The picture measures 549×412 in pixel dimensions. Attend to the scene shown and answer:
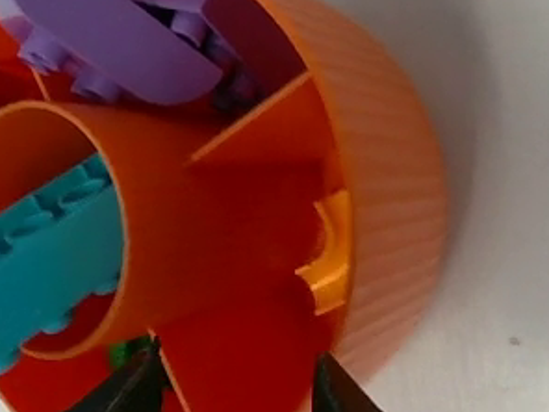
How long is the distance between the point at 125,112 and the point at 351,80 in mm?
57

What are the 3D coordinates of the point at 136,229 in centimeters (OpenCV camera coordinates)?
(-3.1, 0.5, 16.2)

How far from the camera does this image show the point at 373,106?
186mm

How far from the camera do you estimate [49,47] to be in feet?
0.595

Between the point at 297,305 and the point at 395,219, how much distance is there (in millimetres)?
66

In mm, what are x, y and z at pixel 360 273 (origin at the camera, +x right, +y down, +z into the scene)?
(20, 16, 166)

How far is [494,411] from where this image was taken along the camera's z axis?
0.785 feet

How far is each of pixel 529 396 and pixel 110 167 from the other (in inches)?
6.14

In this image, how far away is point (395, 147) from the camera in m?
0.191

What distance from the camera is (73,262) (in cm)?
16.8

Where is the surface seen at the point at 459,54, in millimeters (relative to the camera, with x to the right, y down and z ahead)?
(59, -48, 240)

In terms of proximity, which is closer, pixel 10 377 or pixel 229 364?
pixel 229 364

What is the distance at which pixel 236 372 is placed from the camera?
0.672ft

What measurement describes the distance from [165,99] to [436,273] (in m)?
0.106

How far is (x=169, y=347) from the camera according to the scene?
0.634 ft

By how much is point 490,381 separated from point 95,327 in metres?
0.135

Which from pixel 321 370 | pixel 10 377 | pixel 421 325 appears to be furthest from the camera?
pixel 421 325

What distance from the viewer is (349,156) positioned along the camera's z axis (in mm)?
162

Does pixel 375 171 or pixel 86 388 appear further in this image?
pixel 86 388

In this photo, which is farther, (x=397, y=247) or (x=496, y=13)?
(x=496, y=13)

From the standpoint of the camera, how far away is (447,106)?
0.242 m

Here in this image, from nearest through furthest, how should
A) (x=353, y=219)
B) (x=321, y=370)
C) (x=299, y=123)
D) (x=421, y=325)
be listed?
(x=321, y=370) → (x=353, y=219) → (x=299, y=123) → (x=421, y=325)
